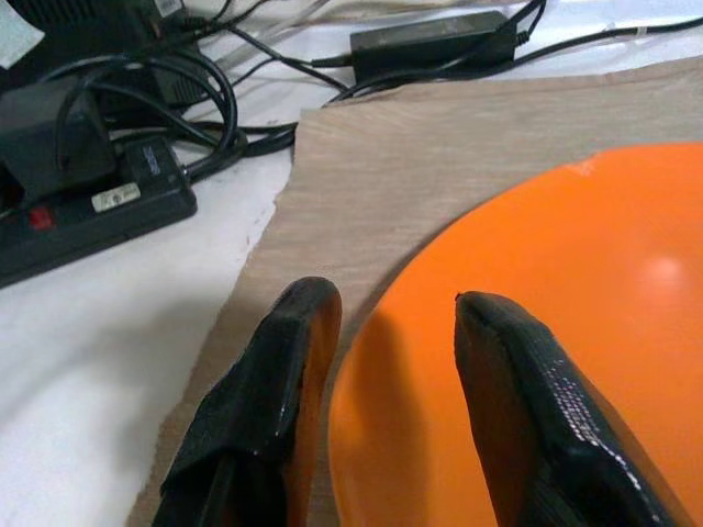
Is the surface at column 393, row 55 out past 20 centimetres from the camera?
Answer:
Yes
the surface at column 554, row 352 further than 20 centimetres from cam
Answer:
No
I need to know: is the surface at column 437, row 108 nearer the camera than the surface at column 605, row 131 is?
Answer:
No
